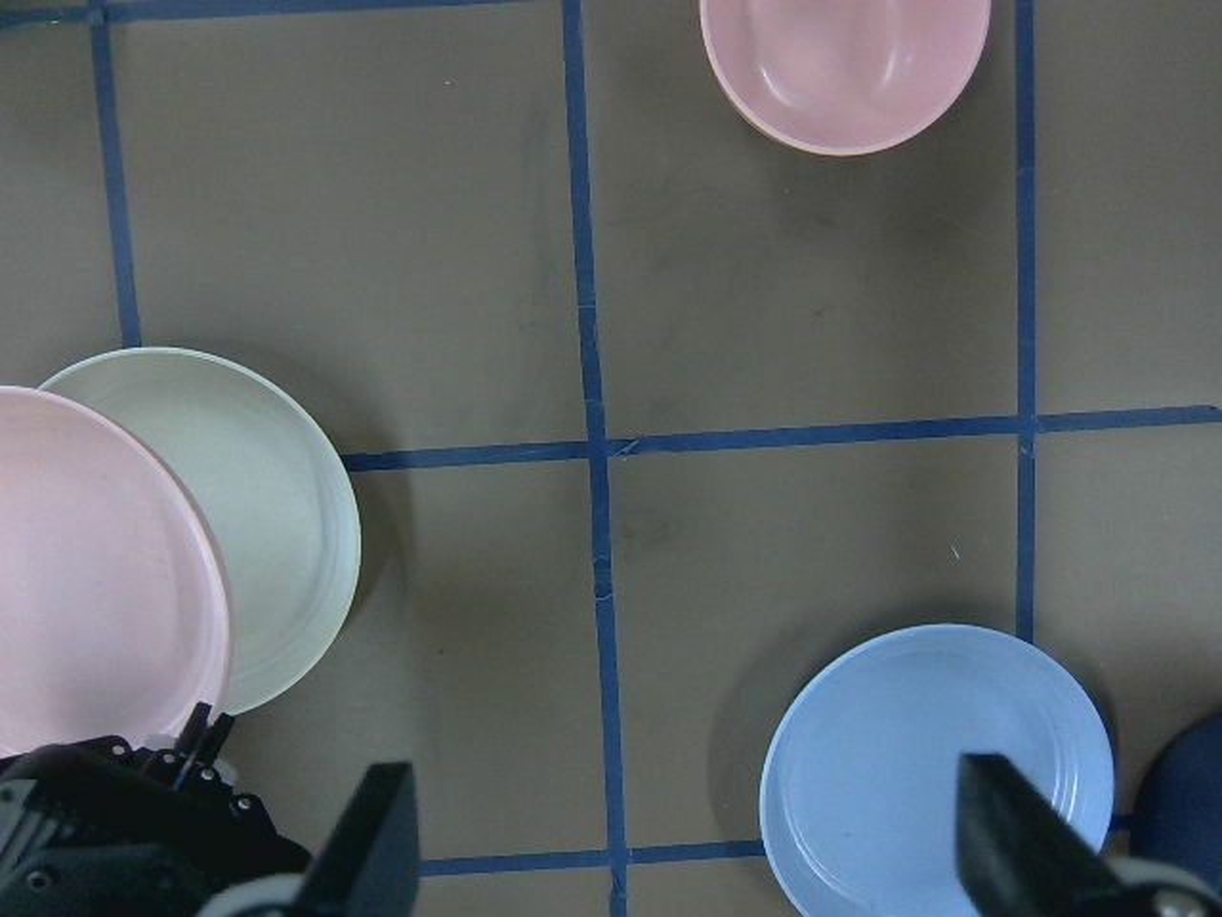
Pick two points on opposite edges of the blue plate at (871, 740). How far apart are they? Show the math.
Real span ~ 19.5 cm
Edge pixels: (764, 770), (1112, 770)
Apparent span = 1112 - 764 = 348 px
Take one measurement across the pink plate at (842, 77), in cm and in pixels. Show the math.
Real span ~ 12.0 cm
Edge pixels: (716, 77), (969, 77)
Apparent span = 969 - 716 = 253 px
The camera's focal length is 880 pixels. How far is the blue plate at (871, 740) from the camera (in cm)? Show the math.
Distance from the camera = focal length * real span / apparent span = 880 * 19.5 / 348 = 49.3 cm
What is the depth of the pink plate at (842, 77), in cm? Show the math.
Distance from the camera = focal length * real span / apparent span = 880 * 12.0 / 253 = 41.7 cm
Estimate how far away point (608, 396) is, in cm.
48.5
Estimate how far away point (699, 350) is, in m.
0.483
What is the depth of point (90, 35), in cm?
45.5
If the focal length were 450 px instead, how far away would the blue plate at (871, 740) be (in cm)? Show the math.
Distance from the camera = focal length * real span / apparent span = 450 * 19.5 / 348 = 25.2 cm
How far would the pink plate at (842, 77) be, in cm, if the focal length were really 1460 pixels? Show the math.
Distance from the camera = focal length * real span / apparent span = 1460 * 12.0 / 253 = 69.2 cm
